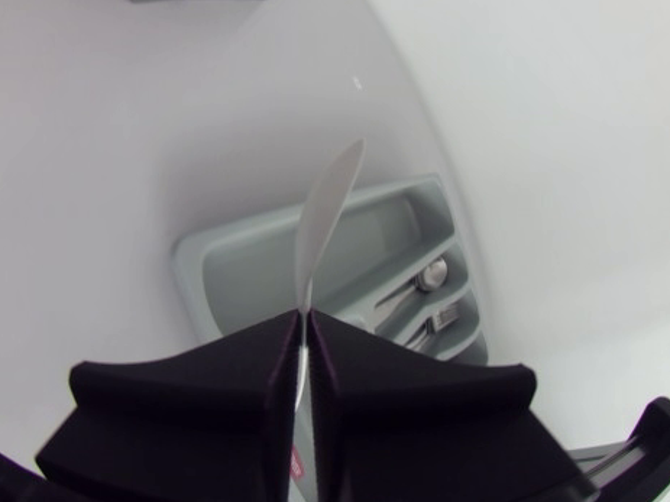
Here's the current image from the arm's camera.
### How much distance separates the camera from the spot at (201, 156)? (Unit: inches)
9 inches

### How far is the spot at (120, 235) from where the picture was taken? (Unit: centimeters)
17 centimeters

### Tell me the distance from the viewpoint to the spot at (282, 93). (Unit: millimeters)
315 millimeters

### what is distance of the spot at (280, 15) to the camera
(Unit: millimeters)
349 millimeters

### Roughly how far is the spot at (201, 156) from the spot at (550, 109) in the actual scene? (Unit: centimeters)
64 centimeters

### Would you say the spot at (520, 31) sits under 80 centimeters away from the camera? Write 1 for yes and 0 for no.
1

